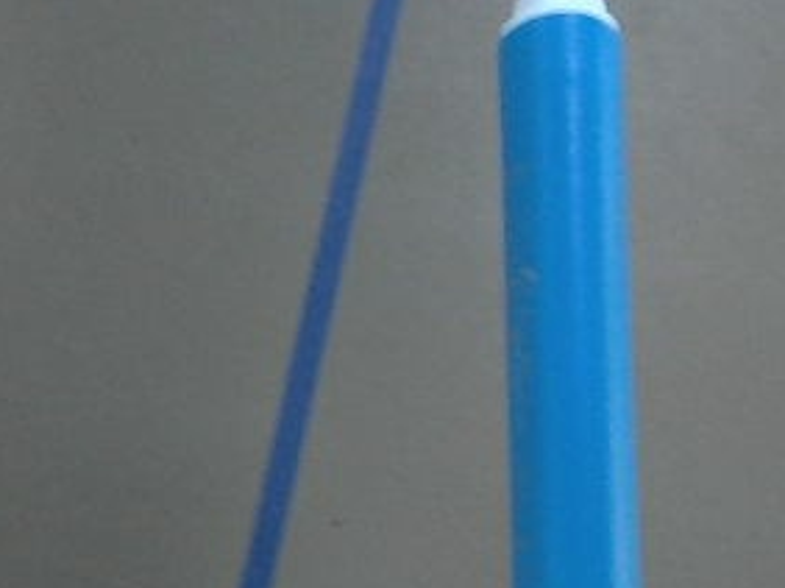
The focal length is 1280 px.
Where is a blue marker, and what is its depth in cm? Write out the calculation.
Location: (577, 578)
Edge pixels: (514, 515), (637, 511)
Span in pixels = sqrt((637 - 514)^2 + (515 - 511)^2) = 123 px
Actual span: about 1.4 cm
Depth = focal length * actual span / span in pixels = 1280 * 1.4 / 123 = 14.6 cm
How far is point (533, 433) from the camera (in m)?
0.148
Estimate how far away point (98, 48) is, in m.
0.431
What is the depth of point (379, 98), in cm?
44.0
